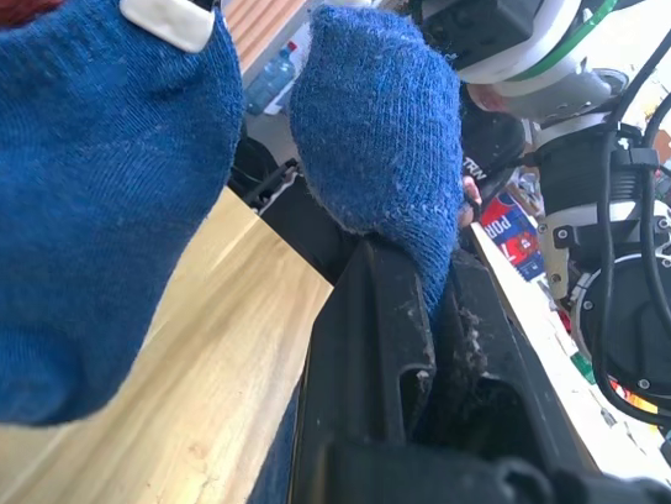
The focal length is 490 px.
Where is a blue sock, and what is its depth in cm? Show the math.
Pixel: (376, 99)
Edges: (302, 161), (461, 161)
Span in pixels = 461 - 302 = 159 px
Actual span ≈ 3.0 cm
Depth = focal length * actual span / span in pixels = 490 * 3.0 / 159 = 9.2 cm
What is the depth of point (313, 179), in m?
0.093
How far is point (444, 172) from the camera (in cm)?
8.5
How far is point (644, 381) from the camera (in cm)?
21.9
